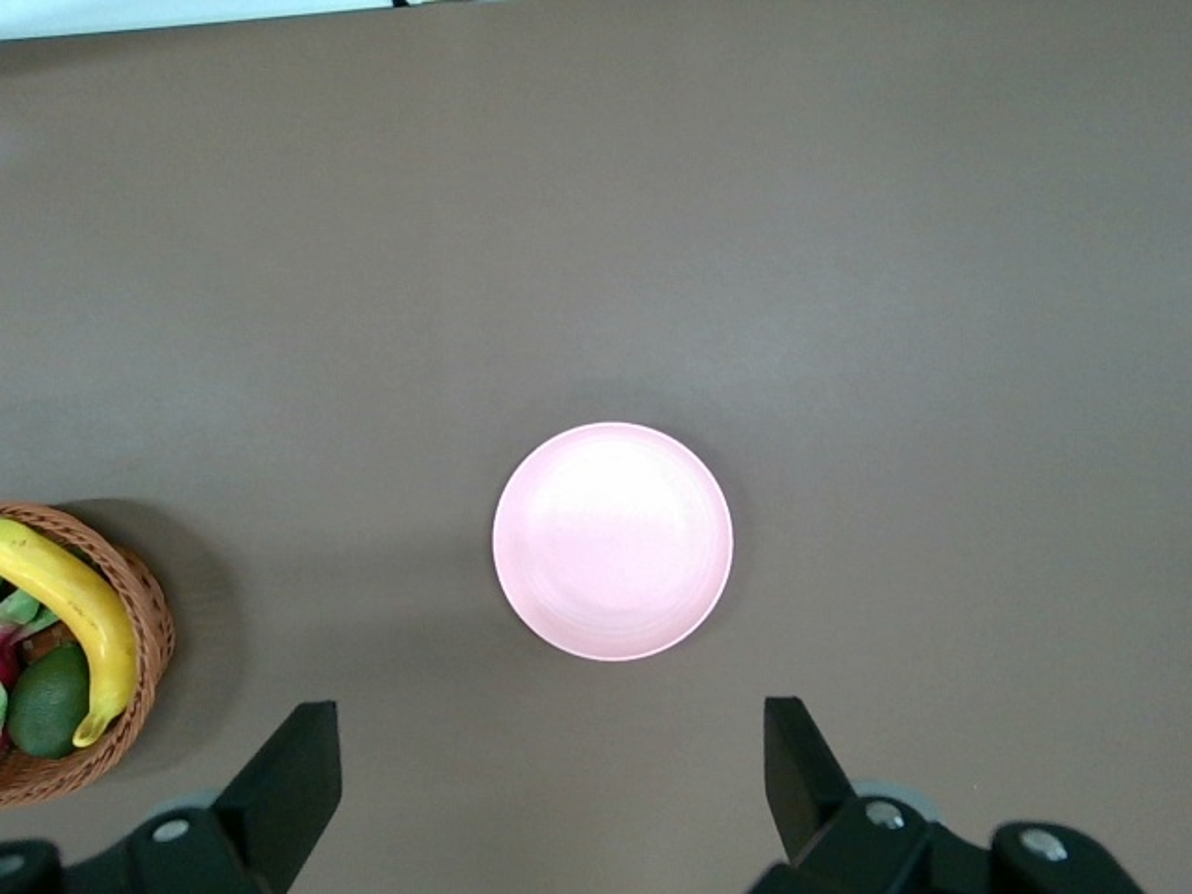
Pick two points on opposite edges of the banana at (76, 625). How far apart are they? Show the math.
Actual size ≈ 15.8 cm
Opposite edges: (36, 533), (116, 715)
Apparent size = √((116 - 36)² + (715 - 533)²) = 199 px
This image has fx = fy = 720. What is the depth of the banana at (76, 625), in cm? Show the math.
Distance from the camera = focal length · actual size / apparent size = 720 · 15.8 / 199 = 57.2 cm
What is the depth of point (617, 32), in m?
0.598
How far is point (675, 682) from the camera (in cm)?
61.4
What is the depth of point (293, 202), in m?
0.615
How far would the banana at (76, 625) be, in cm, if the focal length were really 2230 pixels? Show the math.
Distance from the camera = focal length · actual size / apparent size = 2230 · 15.8 / 199 = 177.1 cm
